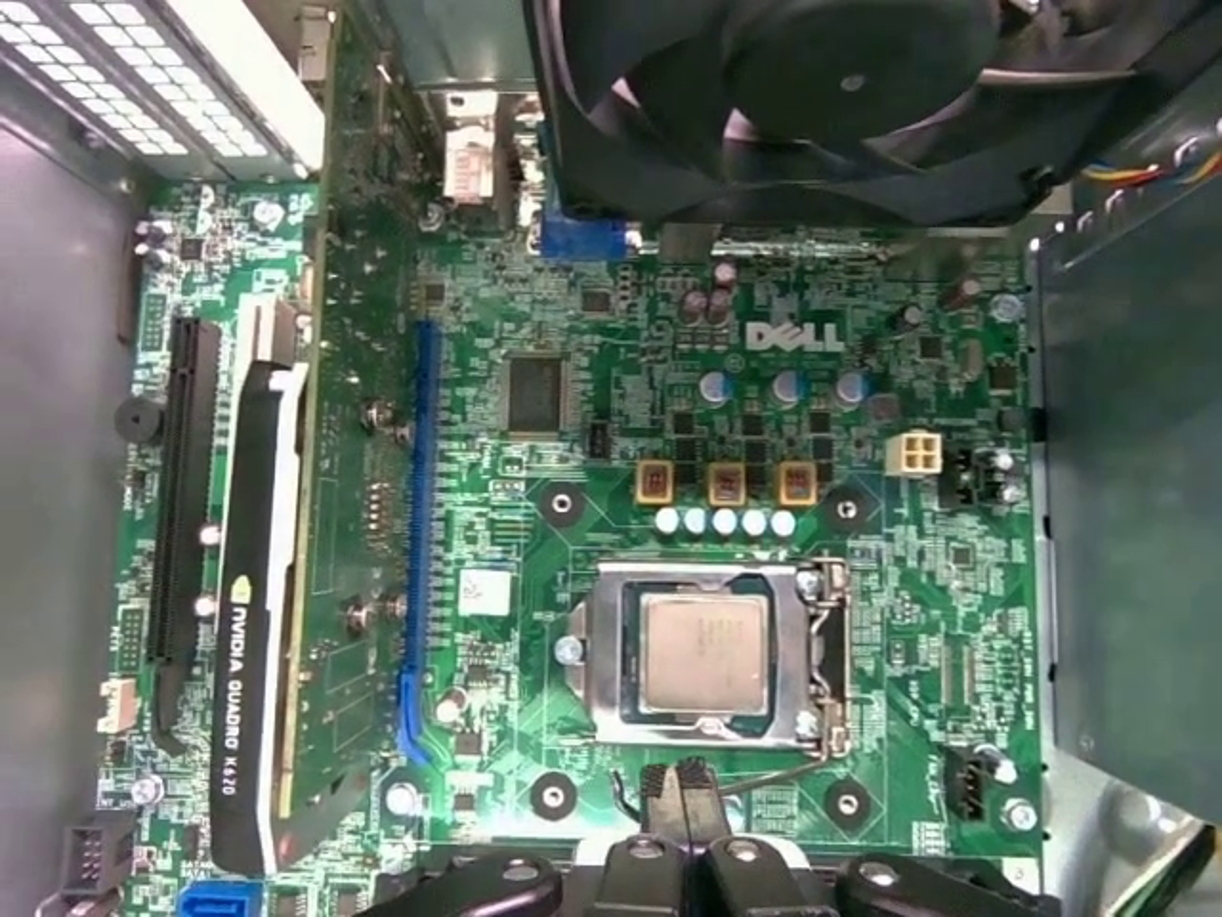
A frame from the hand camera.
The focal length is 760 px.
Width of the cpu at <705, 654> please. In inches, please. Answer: 1.3 in
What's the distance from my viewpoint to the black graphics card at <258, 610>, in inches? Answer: 5.1 in
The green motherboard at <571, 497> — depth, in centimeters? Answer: 20.1 cm
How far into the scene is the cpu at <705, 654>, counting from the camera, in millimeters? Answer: 190 mm
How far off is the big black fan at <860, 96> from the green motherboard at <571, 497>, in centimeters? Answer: 11.9 cm
